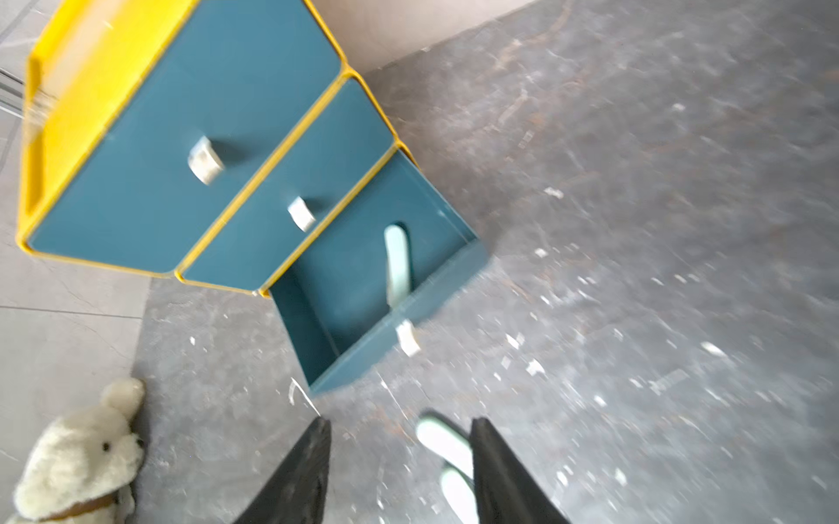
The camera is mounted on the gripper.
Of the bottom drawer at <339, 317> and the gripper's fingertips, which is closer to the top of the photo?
The bottom drawer at <339, 317>.
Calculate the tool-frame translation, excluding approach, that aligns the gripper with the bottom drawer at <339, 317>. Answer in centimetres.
Left: 7.3 centimetres; down: 10.6 centimetres.
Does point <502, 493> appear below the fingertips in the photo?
Yes.
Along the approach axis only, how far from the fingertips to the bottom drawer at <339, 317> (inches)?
7.9 inches.
